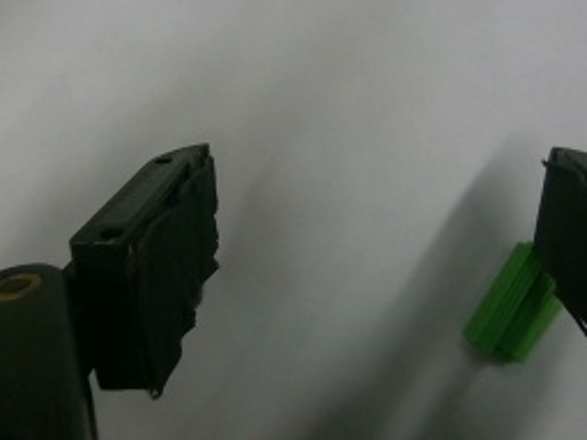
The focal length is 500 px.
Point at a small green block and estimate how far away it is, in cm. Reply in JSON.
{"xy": [512, 305], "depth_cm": 10.5}
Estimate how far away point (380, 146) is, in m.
0.12
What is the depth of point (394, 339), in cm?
10.7
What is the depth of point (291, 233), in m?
0.11
